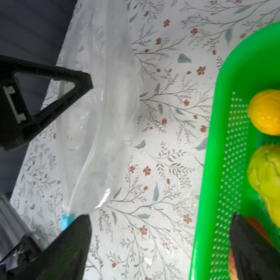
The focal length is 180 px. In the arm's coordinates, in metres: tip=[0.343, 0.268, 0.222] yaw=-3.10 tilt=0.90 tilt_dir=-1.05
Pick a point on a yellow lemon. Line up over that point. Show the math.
Yellow lemon: pixel (273, 112)
Where the gripper would land: (214, 202)
Gap right in the image ~ 0.069 m
Gap up in the image ~ 0.091 m
Image right, in the arm's axes = (cos(yaw), sin(yaw)) = (cos(-3.10), sin(-3.10)) = (-0.999, -0.042)
Image up, in the arm's axes = (-sin(yaw), cos(yaw)) = (0.042, -0.999)
Move = gap right * image right + gap up * image up = 0.069 * (-0.999, -0.042) + 0.091 * (0.042, -0.999) = (-0.065, -0.094) m
Goal = tip + move = (0.343, 0.268) + (-0.065, -0.094) = (0.278, 0.174) m
Distance to move = sqrt((-0.065)**2 + (-0.094)**2) = 0.114 m
Lined up already (within 0.02 m)? 0.114 >= 0.02, so no
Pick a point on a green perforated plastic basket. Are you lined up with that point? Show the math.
Green perforated plastic basket: pixel (222, 131)
Where the gripper would land: (214, 202)
Gap right in the image ~ 0.016 m
Gap up in the image ~ 0.068 m
Image right, in the arm's axes = (cos(yaw), sin(yaw)) = (cos(-3.10), sin(-3.10)) = (-0.999, -0.042)
Image up, in the arm's axes = (-sin(yaw), cos(yaw)) = (0.042, -0.999)
Move = gap right * image right + gap up * image up = 0.016 * (-0.999, -0.042) + 0.068 * (0.042, -0.999) = (-0.013, -0.069) m
Goal = tip + move = (0.343, 0.268) + (-0.013, -0.069) = (0.330, 0.199) m
Distance to move = sqrt((-0.013)**2 + (-0.069)**2) = 0.070 m
Lined up (within 0.02 m)? 0.070 >= 0.02, so no
